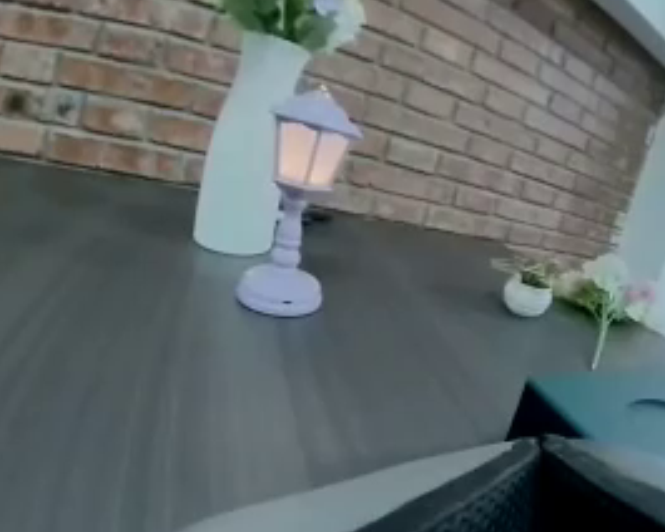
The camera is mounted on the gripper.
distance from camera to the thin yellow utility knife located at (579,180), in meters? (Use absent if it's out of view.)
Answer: absent
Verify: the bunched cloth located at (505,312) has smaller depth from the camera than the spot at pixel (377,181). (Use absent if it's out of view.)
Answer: absent
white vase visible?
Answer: yes
